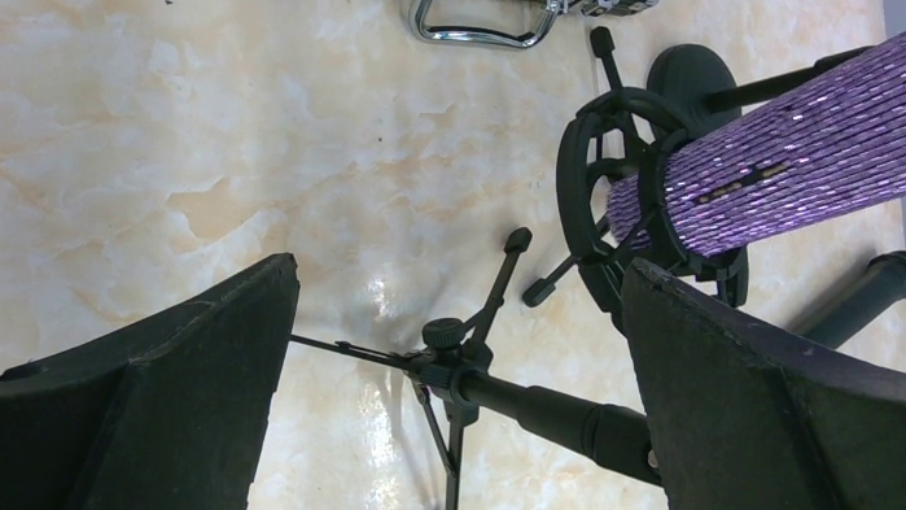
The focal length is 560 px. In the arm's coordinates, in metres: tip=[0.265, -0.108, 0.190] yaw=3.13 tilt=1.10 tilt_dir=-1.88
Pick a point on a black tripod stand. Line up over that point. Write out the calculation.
Black tripod stand: pixel (599, 430)
Going straight down, the gripper lands at: (287, 278)
Offset right in the picture ≈ 0.065 m
Offset up in the picture ≈ -0.051 m
Picture right, in the arm's axes = (cos(yaw), sin(yaw)) = (cos(3.13), sin(3.13)) = (-1.000, 0.012)
Picture up, in the arm's axes = (-sin(yaw), cos(yaw)) = (-0.012, -1.000)
Move = offset right × picture right + offset up × picture up = 0.065 × (-1.000, 0.012) + (-0.051) × (-0.012, -1.000) = (-0.064, 0.052) m
Goal = tip + move = (0.265, -0.108) + (-0.064, 0.052) = (0.201, -0.056) m
Length of the move = √((-0.064)² + 0.052²) = 0.082 m
Already lined up (within 0.02 m)? 0.082 ≥ 0.02, so no
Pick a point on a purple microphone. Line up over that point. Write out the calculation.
Purple microphone: pixel (878, 134)
Going straight down, the gripper lands at: (287, 278)
Offset right in the picture ≈ 0.091 m
Offset up in the picture ≈ 0.035 m
Picture right, in the arm's axes = (cos(yaw), sin(yaw)) = (cos(3.13), sin(3.13)) = (-1.000, 0.012)
Picture up, in the arm's axes = (-sin(yaw), cos(yaw)) = (-0.012, -1.000)
Move = offset right × picture right + offset up × picture up = 0.091 × (-1.000, 0.012) + 0.035 × (-0.012, -1.000) = (-0.091, -0.034) m
Goal = tip + move = (0.265, -0.108) + (-0.091, -0.034) = (0.174, -0.142) m
Length of the move = √((-0.091)² + (-0.034)²) = 0.097 m
Already lined up (within 0.02 m)? 0.097 ≥ 0.02, so no
